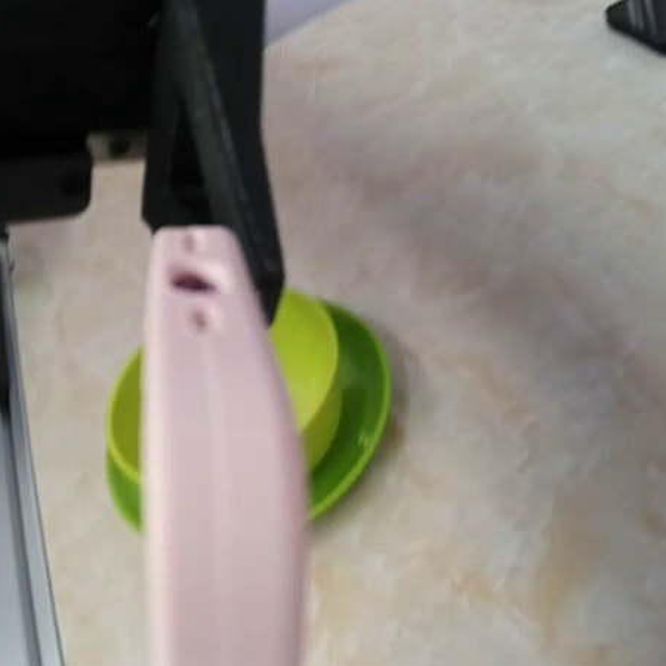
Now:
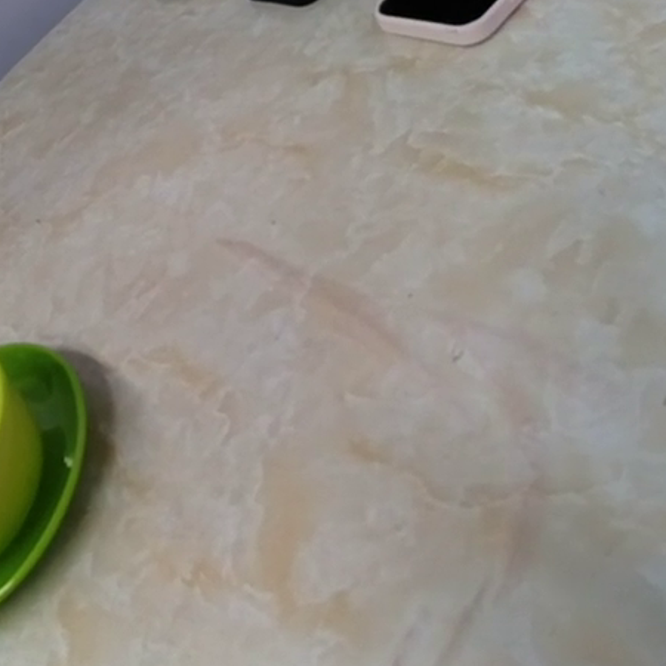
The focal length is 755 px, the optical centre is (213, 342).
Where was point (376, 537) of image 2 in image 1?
[649, 607]
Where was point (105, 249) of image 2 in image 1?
[423, 234]
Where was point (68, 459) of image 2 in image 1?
[364, 436]
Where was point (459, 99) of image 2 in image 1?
out of view
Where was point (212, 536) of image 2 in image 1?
[490, 551]
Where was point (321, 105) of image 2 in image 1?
out of view
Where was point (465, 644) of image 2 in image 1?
out of view
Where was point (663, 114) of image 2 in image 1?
out of view
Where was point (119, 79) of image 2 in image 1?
[455, 62]
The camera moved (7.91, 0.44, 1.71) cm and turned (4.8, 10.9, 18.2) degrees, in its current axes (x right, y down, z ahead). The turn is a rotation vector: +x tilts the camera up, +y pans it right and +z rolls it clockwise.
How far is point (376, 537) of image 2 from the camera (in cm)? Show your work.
Match in image 1: (649, 607)
Lens distortion: too large to triangulate
Depth by eye ≈ 24.0 cm
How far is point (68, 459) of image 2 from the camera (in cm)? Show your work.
Match in image 1: (364, 436)
Lens distortion: small
With the camera's turn undone = (364, 436) rotated by (-4.8, -10.9, -18.2) degrees = (253, 468)
Parallax in x = 253 − 68 = 185 px
Pixels from centre = 253 − 213 = 40 px
Depth = (focal length × move right − pixels from centre × move ahead) / parallax = (755 × 7.91 − 40 × 1.71) / 185 = (5972.05 − 68.4) / 185 = 5903.65 / 185 = 31.9 cm
